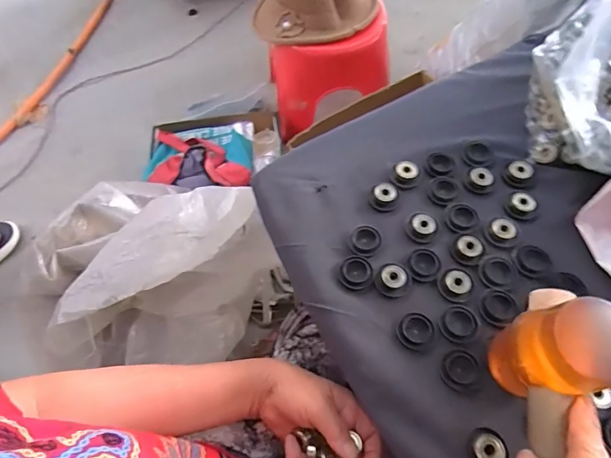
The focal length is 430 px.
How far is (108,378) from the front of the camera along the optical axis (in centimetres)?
38.8

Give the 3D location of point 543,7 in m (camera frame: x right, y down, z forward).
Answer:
(0.367, -0.342, 0.668)

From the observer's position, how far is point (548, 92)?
0.457 m

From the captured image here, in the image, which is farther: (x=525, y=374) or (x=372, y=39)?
(x=372, y=39)

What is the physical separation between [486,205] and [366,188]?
0.403 feet

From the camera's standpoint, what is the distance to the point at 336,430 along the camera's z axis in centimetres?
37.9

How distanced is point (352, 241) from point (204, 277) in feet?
1.116

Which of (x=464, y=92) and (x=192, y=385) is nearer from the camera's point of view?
(x=192, y=385)

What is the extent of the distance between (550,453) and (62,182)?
1222mm

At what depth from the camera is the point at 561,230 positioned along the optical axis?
0.426m

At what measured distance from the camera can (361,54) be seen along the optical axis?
97.7 cm

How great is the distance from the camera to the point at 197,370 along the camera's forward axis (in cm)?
41.0

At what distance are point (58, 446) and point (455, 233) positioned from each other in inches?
14.23

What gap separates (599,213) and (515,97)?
0.594 ft

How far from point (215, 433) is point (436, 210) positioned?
12.44 inches

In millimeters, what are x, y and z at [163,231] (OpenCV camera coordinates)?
(-189, 3, 576)

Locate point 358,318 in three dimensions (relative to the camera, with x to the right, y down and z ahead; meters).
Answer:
(0.047, 0.080, 0.390)

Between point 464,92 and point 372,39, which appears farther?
point 372,39

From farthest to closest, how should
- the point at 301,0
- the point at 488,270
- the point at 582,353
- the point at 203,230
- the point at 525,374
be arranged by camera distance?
the point at 301,0, the point at 203,230, the point at 488,270, the point at 525,374, the point at 582,353

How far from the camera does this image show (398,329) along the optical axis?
0.380 meters

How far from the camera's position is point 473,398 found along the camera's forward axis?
13.84 inches

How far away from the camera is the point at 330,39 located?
0.941 metres

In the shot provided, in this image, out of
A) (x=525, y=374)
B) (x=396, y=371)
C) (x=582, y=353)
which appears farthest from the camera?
(x=396, y=371)
